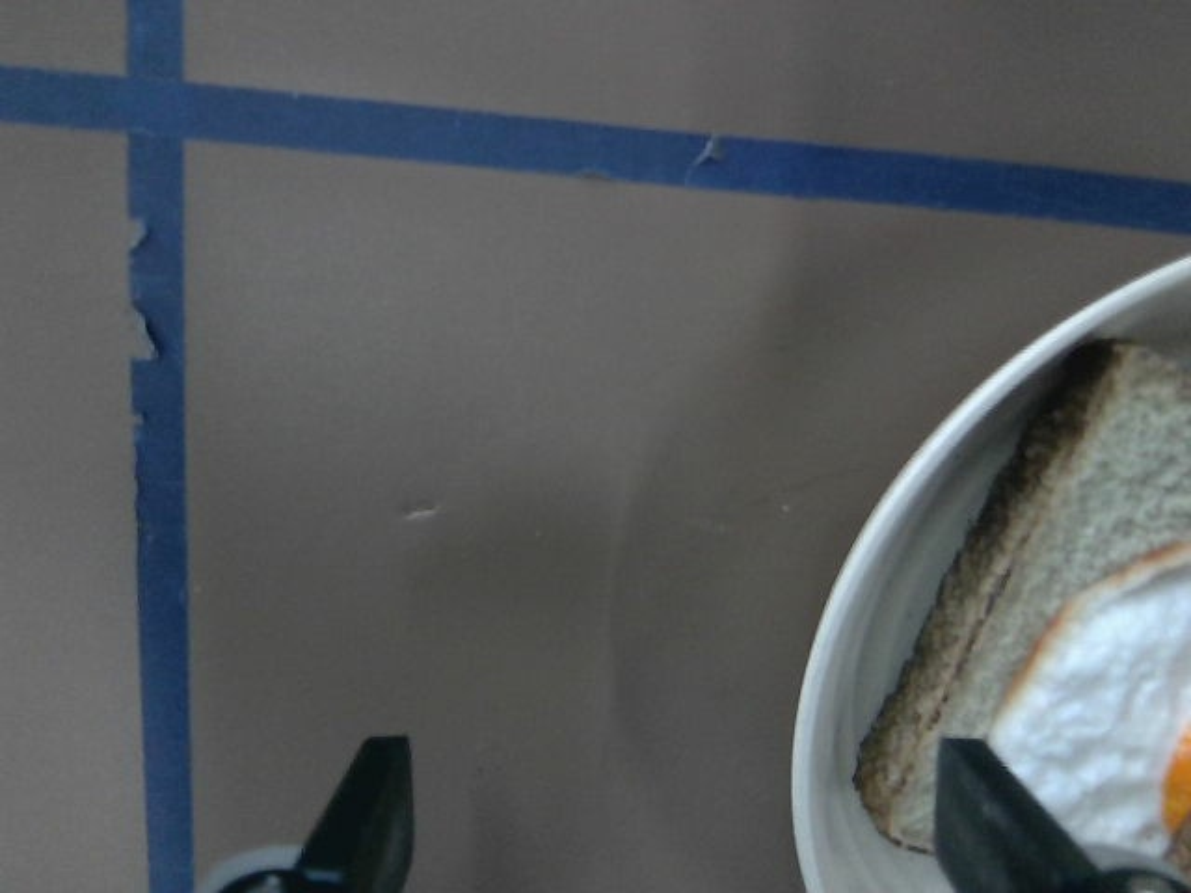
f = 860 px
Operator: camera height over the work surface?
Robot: 168mm
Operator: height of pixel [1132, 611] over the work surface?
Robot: 25mm
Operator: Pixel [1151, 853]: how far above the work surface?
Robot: 31mm
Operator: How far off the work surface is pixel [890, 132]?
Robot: 0mm
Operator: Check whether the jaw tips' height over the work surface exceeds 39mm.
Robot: no
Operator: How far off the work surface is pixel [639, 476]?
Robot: 0mm
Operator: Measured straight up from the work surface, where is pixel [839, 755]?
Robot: 19mm
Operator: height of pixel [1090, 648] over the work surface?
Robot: 27mm
